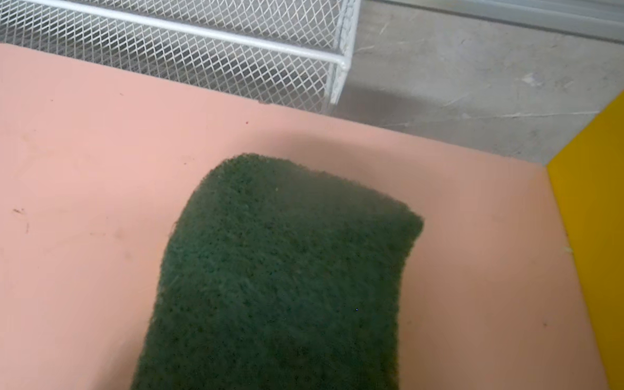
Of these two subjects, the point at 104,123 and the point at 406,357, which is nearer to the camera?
the point at 406,357

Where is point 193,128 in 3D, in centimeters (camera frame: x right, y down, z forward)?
(-5.3, -2.7, 14.9)

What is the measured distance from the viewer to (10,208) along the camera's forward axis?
4.32 inches

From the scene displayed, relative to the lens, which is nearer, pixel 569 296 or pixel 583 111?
pixel 569 296

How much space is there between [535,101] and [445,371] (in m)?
0.299

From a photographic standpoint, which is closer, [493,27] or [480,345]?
[480,345]

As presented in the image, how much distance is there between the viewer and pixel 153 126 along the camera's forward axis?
0.145 metres

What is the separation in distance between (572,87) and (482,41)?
8.6 cm

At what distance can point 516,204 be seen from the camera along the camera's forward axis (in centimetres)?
16.6

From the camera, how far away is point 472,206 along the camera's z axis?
160 millimetres

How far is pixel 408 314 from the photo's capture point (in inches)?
5.01

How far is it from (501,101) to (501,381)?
28.3cm

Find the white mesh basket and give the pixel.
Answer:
(135, 18)

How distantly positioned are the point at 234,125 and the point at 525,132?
31.4 cm

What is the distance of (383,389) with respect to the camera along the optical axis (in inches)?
3.37

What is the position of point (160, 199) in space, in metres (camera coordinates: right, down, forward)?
(-0.058, 0.002, 0.126)

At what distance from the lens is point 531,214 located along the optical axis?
16.5 cm

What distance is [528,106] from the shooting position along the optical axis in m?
0.355
